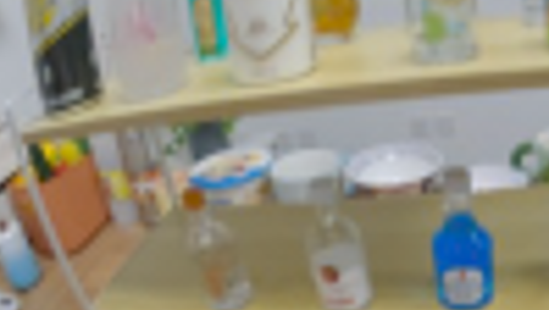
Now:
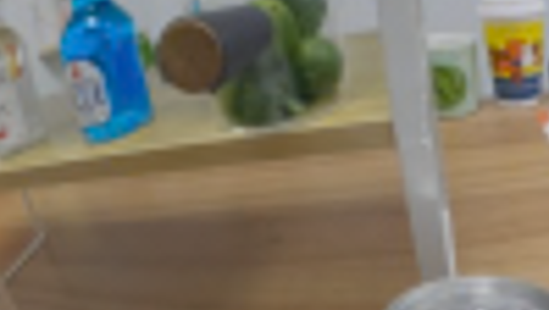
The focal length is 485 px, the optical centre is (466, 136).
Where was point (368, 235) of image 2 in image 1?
out of view
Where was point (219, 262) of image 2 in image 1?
out of view
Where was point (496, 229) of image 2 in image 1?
out of view
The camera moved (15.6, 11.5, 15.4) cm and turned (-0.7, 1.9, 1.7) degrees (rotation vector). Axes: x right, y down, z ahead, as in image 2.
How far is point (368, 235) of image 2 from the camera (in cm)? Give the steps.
In image 1: out of view, so can't triangulate
Estimated depth ≈ 38.3 cm
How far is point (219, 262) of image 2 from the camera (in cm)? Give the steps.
In image 1: out of view, so can't triangulate
Estimated depth ≈ 35.3 cm
